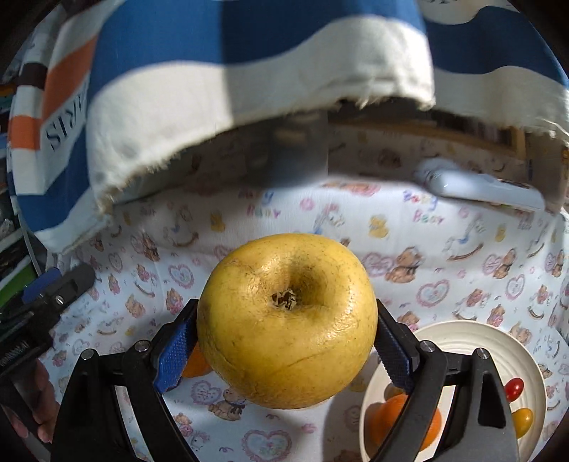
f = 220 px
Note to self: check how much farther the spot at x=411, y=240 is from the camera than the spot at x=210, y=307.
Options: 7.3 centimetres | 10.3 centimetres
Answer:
7.3 centimetres
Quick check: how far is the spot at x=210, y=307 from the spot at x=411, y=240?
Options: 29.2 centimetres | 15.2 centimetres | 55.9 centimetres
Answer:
15.2 centimetres
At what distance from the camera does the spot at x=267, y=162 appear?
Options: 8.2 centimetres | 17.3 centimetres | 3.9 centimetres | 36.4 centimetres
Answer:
17.3 centimetres
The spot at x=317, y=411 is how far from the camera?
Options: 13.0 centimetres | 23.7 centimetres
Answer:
13.0 centimetres
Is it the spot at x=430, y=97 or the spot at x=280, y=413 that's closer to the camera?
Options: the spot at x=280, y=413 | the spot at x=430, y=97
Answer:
the spot at x=430, y=97
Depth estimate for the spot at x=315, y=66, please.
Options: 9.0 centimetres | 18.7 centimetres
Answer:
9.0 centimetres
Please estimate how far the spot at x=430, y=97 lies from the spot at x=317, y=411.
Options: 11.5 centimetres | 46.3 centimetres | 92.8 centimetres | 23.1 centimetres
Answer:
23.1 centimetres
